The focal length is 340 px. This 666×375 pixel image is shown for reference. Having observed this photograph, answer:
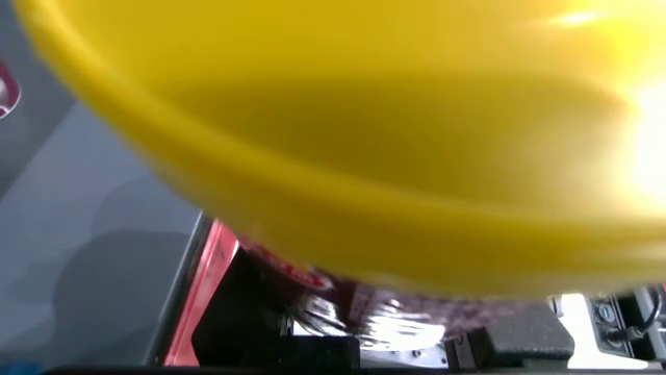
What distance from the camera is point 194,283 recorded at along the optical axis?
0.225 metres

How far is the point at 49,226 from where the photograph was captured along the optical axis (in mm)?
213

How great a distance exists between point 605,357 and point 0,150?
64.8 cm

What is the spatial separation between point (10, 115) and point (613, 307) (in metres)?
0.684

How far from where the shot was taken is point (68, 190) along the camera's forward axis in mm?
228

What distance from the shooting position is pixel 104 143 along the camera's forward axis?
252 mm

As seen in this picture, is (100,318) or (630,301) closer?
(100,318)

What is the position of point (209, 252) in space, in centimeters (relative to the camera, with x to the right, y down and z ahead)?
(-8.6, 4.3, 23.8)

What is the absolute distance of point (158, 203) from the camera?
0.243 metres

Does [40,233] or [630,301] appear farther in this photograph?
[630,301]

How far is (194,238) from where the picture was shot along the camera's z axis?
0.784 ft

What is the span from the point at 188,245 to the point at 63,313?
7.7 cm

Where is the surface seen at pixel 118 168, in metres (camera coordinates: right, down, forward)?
(-0.156, -0.017, 0.246)

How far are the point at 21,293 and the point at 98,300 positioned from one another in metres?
0.039

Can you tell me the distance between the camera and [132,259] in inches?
8.64

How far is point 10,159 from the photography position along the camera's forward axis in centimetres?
22.5

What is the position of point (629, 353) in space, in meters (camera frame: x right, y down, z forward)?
(0.384, 0.209, 0.435)

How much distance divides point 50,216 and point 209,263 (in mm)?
104

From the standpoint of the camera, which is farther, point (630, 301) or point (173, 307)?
point (630, 301)

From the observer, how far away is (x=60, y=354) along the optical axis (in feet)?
0.602

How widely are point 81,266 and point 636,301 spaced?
0.605 m
